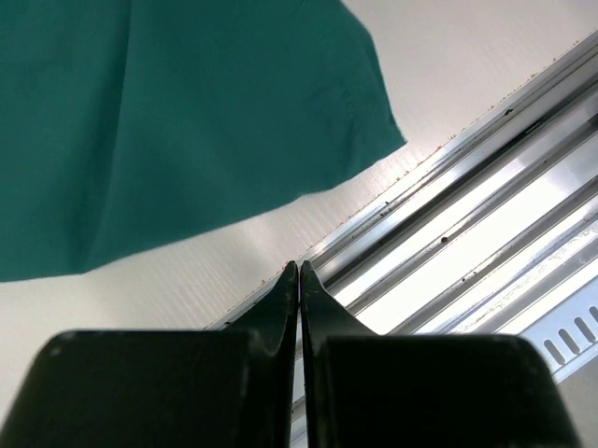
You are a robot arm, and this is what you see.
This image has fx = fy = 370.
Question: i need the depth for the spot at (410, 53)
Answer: Approx. 21.9 cm.

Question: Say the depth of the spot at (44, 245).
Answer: Approx. 21.6 cm.

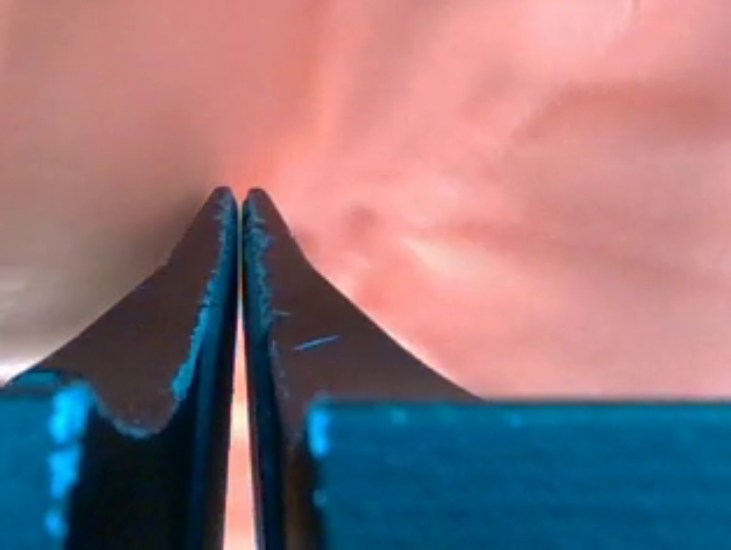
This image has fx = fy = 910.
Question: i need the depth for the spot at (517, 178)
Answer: Approx. 18.0 cm.

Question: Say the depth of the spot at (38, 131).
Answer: Approx. 16.1 cm.

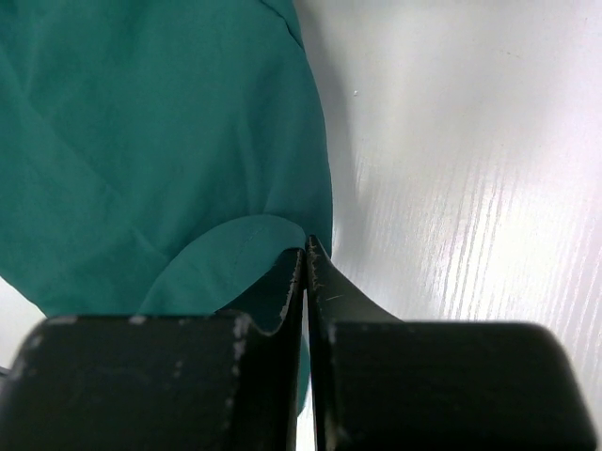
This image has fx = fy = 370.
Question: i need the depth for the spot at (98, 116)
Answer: Approx. 21.3 cm.

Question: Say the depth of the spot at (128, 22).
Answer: Approx. 20.6 cm.

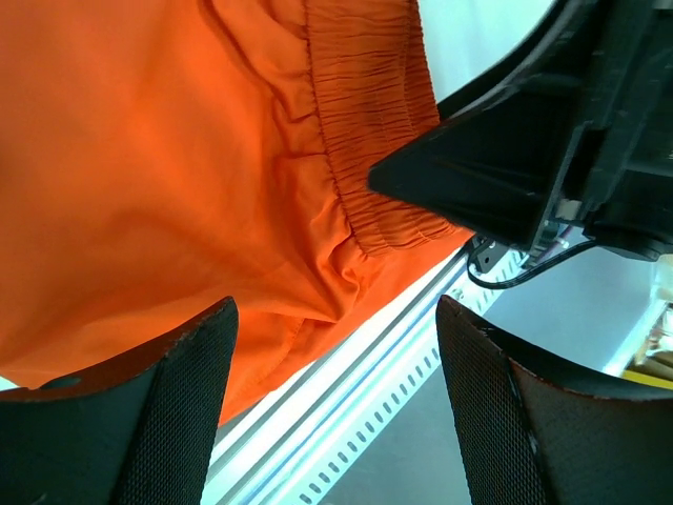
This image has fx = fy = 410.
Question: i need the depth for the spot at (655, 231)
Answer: Approx. 27.9 cm.

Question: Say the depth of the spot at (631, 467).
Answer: Approx. 5.5 cm.

